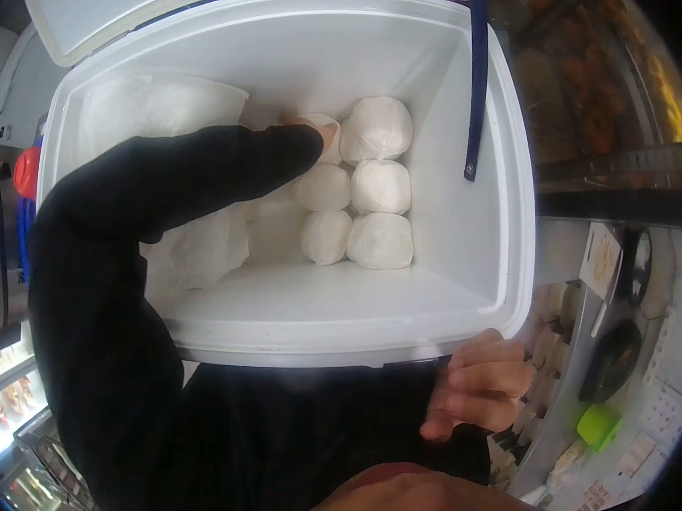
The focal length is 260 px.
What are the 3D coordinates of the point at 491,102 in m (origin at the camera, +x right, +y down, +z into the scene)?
(0.133, -0.131, 0.170)

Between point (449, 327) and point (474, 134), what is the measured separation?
0.16 metres

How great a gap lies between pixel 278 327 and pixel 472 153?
0.720 ft

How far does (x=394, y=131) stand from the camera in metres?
0.31

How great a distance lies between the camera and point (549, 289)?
1.07 metres

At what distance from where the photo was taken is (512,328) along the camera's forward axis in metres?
0.17

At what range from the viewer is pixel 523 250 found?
172 mm

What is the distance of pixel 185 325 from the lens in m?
0.17

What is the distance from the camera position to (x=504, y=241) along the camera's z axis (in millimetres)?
186

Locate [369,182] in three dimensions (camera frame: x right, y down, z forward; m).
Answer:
(0.039, -0.099, 0.348)

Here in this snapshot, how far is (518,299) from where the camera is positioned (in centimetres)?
17.7

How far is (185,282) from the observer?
240 mm

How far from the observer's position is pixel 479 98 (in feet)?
0.56

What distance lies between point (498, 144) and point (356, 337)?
193 mm

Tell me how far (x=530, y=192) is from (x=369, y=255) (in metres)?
0.21

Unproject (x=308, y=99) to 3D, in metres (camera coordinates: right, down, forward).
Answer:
(-0.043, -0.226, 0.328)

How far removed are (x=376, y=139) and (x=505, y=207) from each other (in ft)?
0.64
